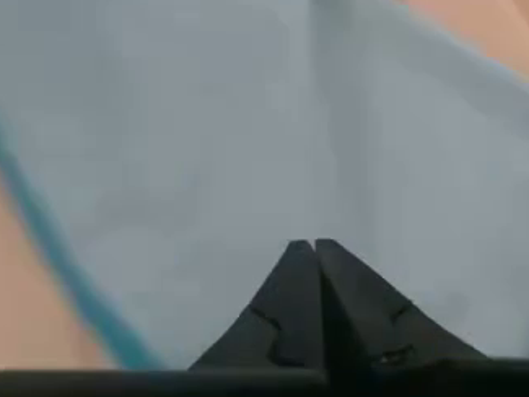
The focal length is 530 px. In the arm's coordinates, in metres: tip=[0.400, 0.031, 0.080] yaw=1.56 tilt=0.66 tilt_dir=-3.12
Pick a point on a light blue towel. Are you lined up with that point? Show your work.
Light blue towel: at (225, 109)
Spot straight below the gripper: (289, 293)
Offset right in the image ≈ -0.025 m
Offset up in the image ≈ 0.074 m
Image right, in the arm's axes = (cos(yaw), sin(yaw)) = (cos(1.56), sin(1.56)) = (0.011, 1.000)
Image up, in the arm's axes = (-sin(yaw), cos(yaw)) = (-1.000, 0.011)
Move = offset right × image right + offset up × image up = -0.025 × (0.011, 1.000) + 0.074 × (-1.000, 0.011) = (-0.074, -0.024) m
Goal = tip + move = (0.400, 0.031) + (-0.074, -0.024) = (0.326, 0.007) m
Distance to move = √((-0.074)² + (-0.024)²) = 0.078 m
Lined up (within 0.02 m)? 0.078 ≥ 0.02, so no
